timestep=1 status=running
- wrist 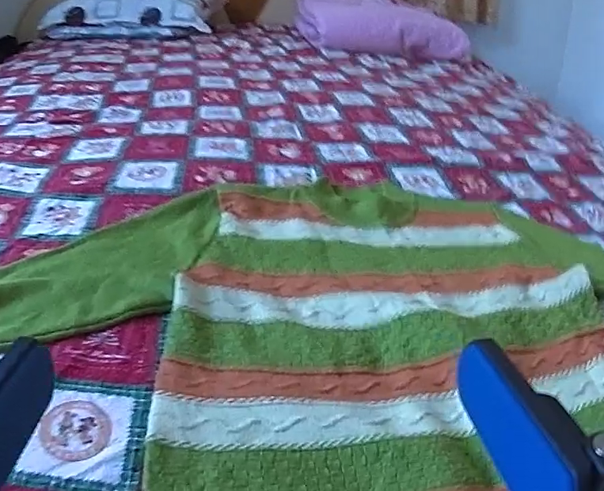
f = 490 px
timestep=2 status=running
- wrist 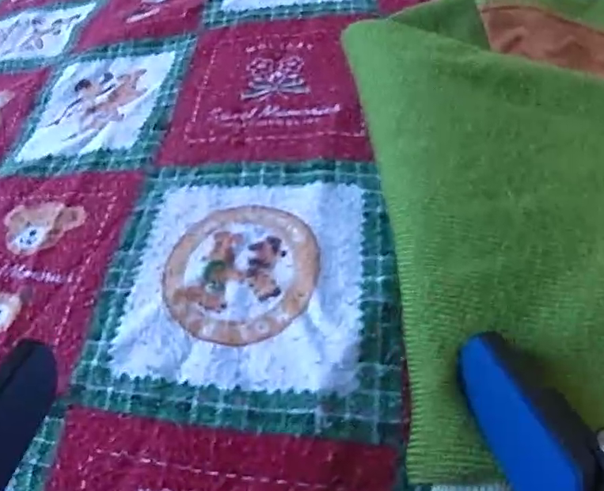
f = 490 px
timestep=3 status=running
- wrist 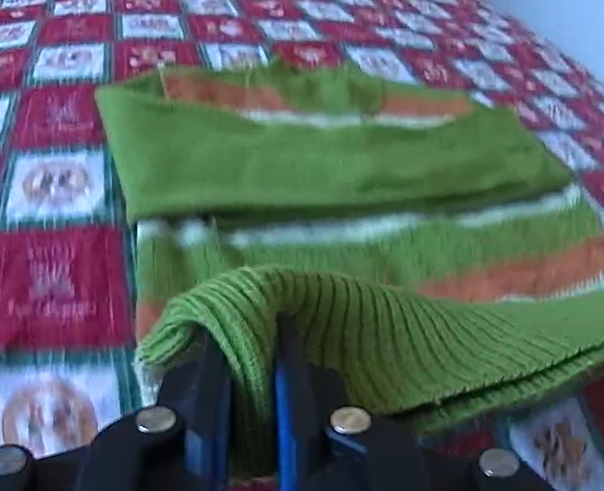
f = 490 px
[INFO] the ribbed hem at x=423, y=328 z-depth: 160 mm
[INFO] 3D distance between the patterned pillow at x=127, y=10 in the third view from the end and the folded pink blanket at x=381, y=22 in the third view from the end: 840 mm
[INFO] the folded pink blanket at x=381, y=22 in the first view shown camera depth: 1390 mm
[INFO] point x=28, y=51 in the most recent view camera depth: 441 mm
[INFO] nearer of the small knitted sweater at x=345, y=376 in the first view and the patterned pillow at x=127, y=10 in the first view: the small knitted sweater
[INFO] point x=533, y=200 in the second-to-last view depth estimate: 131 mm
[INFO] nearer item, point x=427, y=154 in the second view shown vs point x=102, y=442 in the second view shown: point x=102, y=442 in the second view shown
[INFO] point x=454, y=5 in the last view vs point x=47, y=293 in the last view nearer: point x=47, y=293 in the last view
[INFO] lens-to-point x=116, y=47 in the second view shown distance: 241 mm
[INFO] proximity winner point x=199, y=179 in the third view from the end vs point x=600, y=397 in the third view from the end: point x=600, y=397 in the third view from the end
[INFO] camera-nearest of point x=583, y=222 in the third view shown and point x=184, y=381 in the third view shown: point x=184, y=381 in the third view shown
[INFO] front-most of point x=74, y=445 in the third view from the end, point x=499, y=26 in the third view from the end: point x=74, y=445 in the third view from the end
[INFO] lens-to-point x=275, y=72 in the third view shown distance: 476 mm
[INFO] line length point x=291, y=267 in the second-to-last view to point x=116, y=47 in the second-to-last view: 182 mm
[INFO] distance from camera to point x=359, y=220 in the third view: 343 mm
